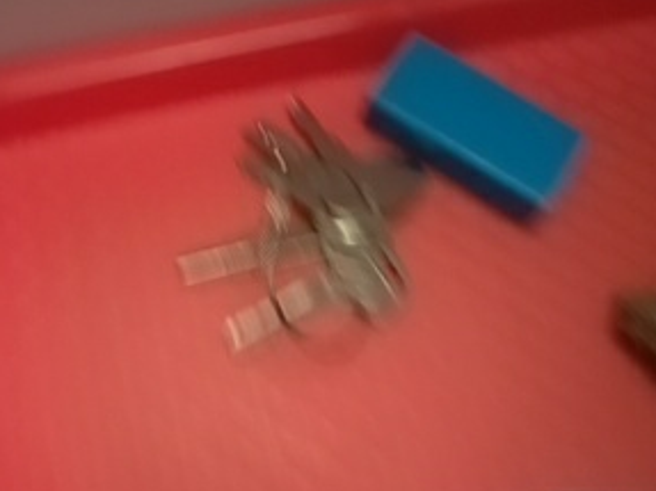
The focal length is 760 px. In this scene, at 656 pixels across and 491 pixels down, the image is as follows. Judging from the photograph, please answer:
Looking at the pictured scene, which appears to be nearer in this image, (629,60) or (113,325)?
(113,325)

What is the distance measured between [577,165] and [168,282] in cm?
13.7

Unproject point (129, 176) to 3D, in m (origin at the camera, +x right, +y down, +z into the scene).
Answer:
(-0.063, -0.023, 0.238)

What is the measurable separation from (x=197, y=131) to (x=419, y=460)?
0.124m

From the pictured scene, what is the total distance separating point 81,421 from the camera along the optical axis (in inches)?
8.30

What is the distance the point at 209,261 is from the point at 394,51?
93 millimetres

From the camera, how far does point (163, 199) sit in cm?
23.7

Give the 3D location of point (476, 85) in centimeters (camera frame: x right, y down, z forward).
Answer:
(4.6, -5.0, 24.9)

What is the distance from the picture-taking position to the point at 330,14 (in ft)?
0.818

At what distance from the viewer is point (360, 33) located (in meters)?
0.250

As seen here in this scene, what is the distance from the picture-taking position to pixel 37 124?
23.4 centimetres

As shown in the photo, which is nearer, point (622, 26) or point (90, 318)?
point (90, 318)

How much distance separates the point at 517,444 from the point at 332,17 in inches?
5.64

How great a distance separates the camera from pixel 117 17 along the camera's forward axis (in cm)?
23.2

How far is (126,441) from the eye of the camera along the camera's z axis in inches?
8.29

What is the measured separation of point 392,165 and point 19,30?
0.124 m

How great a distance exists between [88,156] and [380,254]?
0.099 metres

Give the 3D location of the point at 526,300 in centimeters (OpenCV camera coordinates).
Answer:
(6.0, 1.7, 24.0)

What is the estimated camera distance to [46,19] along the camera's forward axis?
0.735ft

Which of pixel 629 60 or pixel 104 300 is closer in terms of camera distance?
pixel 104 300

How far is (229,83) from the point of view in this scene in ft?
0.811
